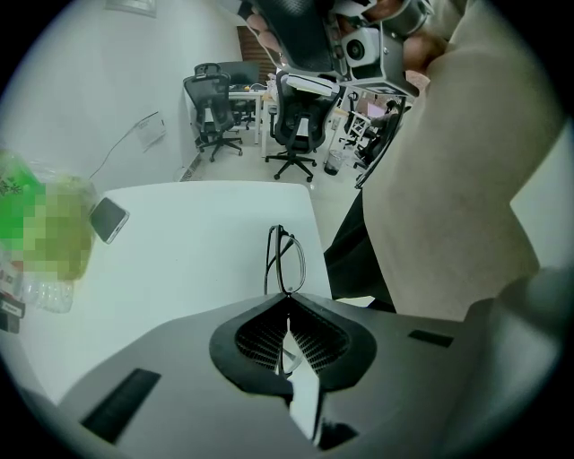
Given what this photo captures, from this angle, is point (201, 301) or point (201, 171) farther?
point (201, 171)

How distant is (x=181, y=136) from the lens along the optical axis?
1.025 metres

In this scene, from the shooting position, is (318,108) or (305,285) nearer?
(305,285)

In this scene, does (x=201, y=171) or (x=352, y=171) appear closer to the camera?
(x=201, y=171)

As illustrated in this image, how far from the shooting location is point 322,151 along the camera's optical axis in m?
2.035

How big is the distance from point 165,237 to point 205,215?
0.075 meters

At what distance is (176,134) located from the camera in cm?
93.0

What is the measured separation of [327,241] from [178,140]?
176.6 cm

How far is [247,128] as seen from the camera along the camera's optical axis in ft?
7.109

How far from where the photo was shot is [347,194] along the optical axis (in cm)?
156.7

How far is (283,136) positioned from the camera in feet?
3.625

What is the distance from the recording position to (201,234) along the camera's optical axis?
185mm

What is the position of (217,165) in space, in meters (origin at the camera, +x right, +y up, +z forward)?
(-0.883, 0.820, 1.538)

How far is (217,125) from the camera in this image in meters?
1.237

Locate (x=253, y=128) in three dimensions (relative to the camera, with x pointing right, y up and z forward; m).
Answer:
(-0.634, 1.944, 2.225)

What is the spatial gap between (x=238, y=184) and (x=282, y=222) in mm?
122

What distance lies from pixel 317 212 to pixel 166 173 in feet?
4.863

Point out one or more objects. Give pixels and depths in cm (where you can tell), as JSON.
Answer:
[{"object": "table", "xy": [198, 255], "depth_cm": 16.8}, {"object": "glasses", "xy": [285, 259]}, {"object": "phone", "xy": [108, 220]}]
